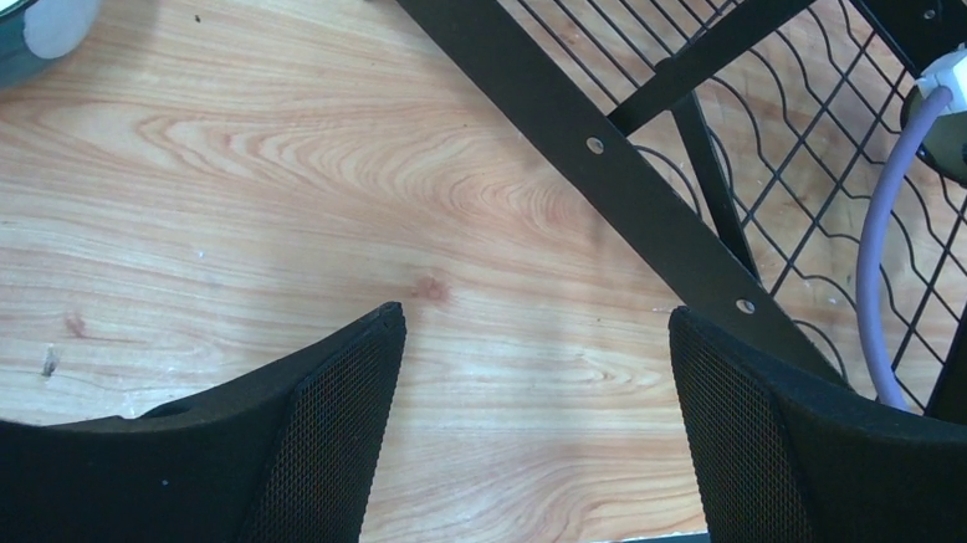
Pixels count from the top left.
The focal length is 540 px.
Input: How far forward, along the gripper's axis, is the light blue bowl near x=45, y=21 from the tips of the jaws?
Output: 7.3 cm
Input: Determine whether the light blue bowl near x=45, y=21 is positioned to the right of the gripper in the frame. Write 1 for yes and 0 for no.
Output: 0
